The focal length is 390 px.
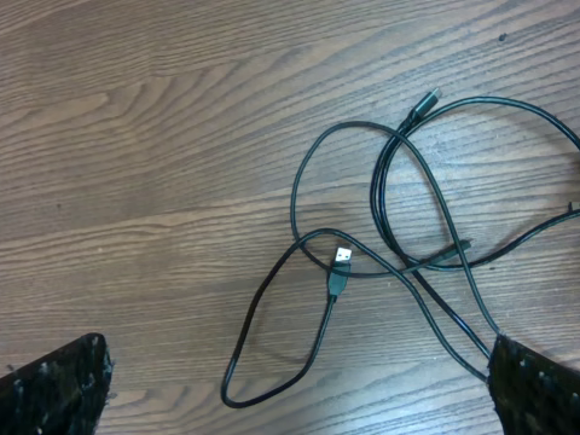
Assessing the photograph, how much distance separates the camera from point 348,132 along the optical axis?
33.1 cm

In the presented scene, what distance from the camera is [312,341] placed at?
34.3cm

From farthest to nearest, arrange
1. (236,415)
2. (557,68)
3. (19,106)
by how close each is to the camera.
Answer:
(19,106)
(236,415)
(557,68)

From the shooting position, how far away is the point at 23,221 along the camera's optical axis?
1.292ft

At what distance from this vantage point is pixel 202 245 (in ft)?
1.18

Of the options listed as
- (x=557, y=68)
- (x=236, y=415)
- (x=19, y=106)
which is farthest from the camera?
(x=19, y=106)

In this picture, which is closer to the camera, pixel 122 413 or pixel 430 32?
pixel 430 32

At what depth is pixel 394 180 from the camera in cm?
32.5

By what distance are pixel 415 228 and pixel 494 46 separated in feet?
0.53

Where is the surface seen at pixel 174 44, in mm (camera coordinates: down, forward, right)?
(-157, 359, -104)

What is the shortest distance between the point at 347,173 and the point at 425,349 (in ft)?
0.53

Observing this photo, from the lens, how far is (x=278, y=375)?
34.9 centimetres

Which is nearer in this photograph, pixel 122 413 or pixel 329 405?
pixel 329 405

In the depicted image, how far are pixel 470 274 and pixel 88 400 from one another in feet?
0.96

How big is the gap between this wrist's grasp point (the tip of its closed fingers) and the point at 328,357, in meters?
0.26

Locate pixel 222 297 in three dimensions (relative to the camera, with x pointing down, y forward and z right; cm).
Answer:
(7.2, 35.7, -6.0)

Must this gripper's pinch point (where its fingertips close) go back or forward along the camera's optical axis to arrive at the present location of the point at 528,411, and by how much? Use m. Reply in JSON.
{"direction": "back", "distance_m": 0.017}

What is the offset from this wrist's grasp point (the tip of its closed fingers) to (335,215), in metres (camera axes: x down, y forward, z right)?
(-0.035, 0.241, 0.036)

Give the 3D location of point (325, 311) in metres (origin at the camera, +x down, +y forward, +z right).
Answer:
(0.081, 0.338, 0.031)

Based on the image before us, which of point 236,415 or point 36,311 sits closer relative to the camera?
point 236,415

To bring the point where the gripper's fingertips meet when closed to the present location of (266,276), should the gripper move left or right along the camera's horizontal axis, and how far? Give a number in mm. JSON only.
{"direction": "left", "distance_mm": 23}

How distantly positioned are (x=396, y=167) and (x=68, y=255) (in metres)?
0.32

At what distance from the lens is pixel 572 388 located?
0.218 ft

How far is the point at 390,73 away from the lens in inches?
12.74

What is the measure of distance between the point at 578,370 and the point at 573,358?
1.0 cm

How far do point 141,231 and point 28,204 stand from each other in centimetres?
12.4

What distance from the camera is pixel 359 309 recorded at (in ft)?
1.10
